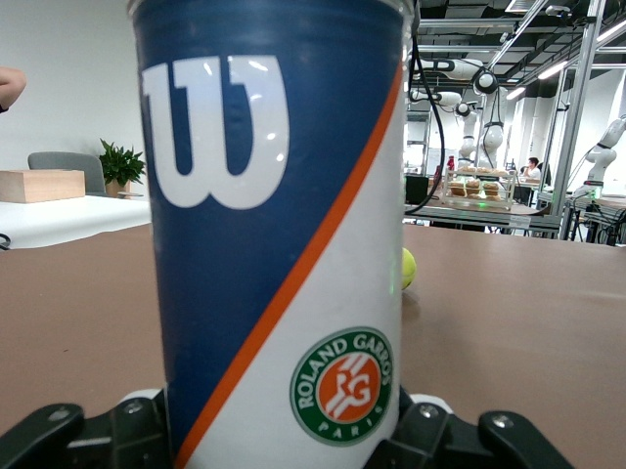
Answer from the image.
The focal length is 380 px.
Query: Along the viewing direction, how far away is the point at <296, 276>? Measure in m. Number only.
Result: 0.077
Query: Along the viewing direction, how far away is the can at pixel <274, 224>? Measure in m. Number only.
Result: 0.074
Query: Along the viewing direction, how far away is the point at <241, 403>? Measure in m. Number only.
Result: 0.081
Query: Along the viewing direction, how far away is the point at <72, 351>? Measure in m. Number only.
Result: 0.323
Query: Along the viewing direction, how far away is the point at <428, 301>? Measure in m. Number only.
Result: 0.500
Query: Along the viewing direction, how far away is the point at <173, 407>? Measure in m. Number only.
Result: 0.093
